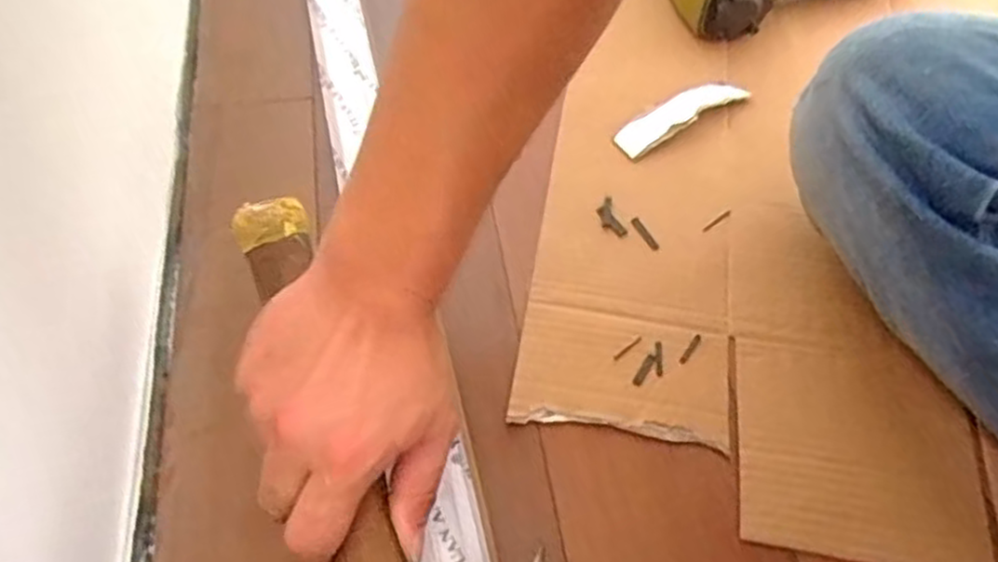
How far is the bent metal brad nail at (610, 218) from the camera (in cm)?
52.0
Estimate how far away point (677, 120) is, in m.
0.568
